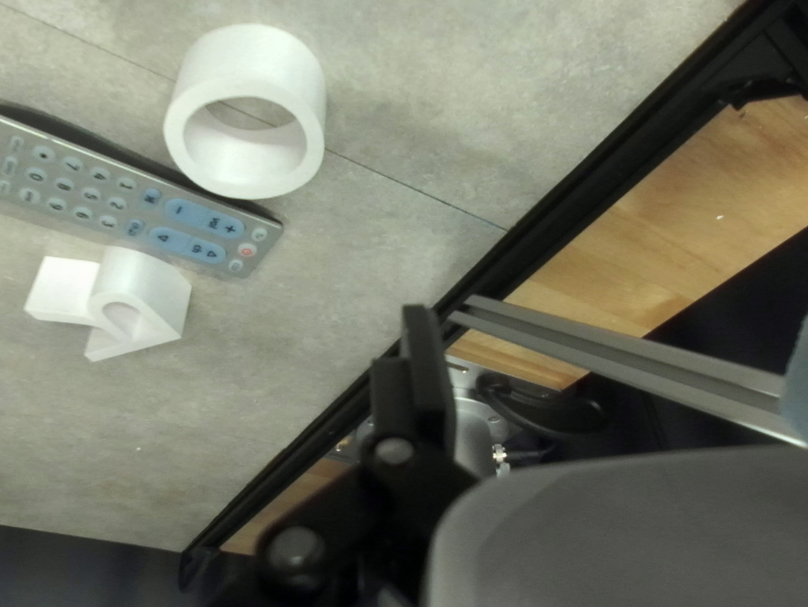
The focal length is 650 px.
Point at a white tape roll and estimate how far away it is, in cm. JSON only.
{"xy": [245, 61], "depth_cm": 25.3}
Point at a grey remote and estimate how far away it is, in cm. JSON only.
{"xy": [25, 158], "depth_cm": 28.9}
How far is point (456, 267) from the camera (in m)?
0.394
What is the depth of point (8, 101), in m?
0.298
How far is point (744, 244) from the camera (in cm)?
38.6
